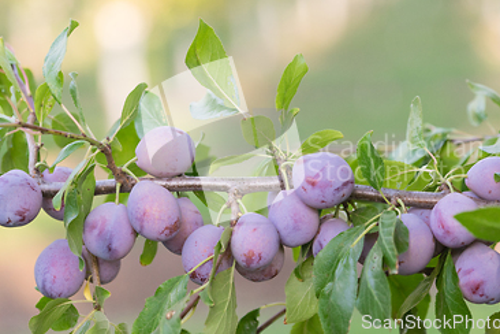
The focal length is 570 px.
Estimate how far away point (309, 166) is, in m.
0.372
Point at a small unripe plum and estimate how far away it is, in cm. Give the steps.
Location: (323, 180)
Edges: (294, 173), (354, 188)
Apparent span = √((354 − 294)² + (188 − 173)²) = 62 px
True span ≈ 4.0 cm
Depth = focal length × true span / apparent span = 570 × 4.0 / 62 = 36.8 cm
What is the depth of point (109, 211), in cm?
38.7
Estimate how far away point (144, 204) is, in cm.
36.8
